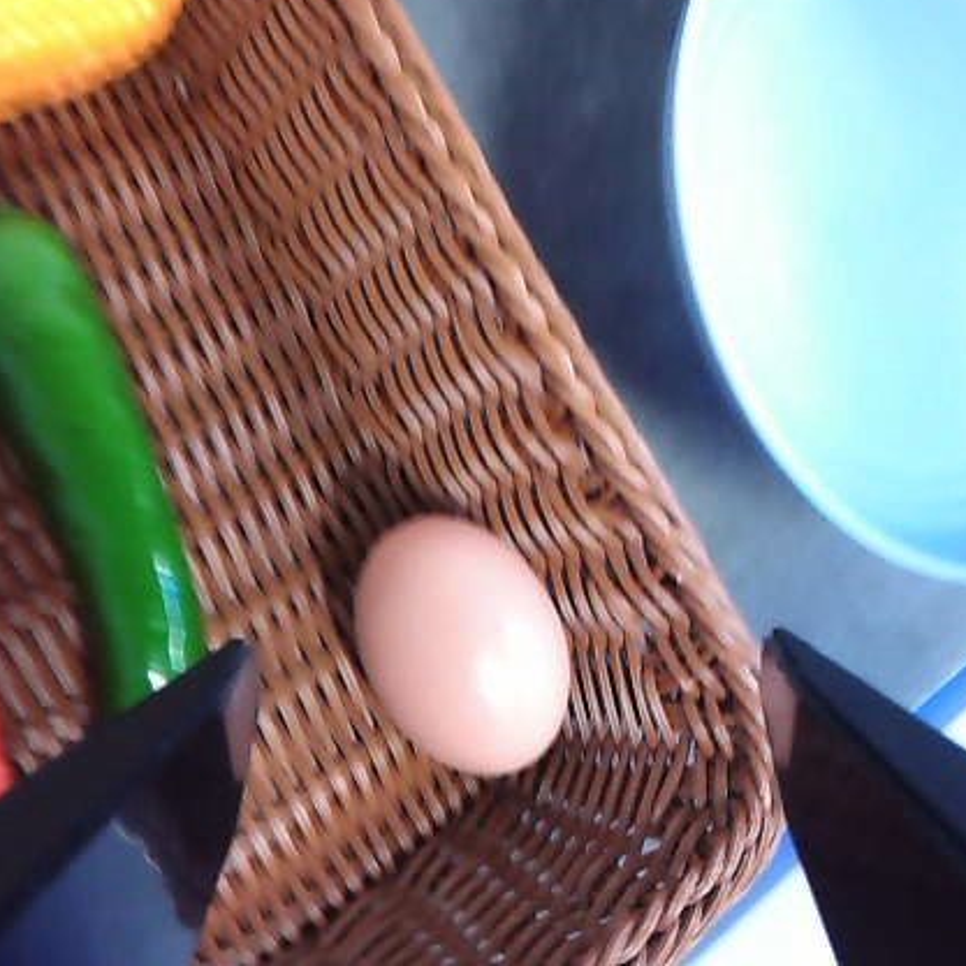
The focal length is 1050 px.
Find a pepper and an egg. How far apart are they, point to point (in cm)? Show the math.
Pepper: pixel (68, 436), depth ≈ 20.9 cm
Egg: pixel (462, 645), depth ≈ 22.7 cm
Gap in the image plane ≈ 8.9 cm
Depth gap = 22.7 - 20.9 = 1.8 cm
Straight-line distance = sqrt(gap in the image plane^2 + depth gap^2) = sqrt(8.9^2 + 1.8^2) = 9.1 cm
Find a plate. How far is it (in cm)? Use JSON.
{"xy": [913, 202], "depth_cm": 37.4}
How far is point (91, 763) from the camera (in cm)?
9.4
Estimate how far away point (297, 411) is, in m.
0.26
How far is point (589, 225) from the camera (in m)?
0.32
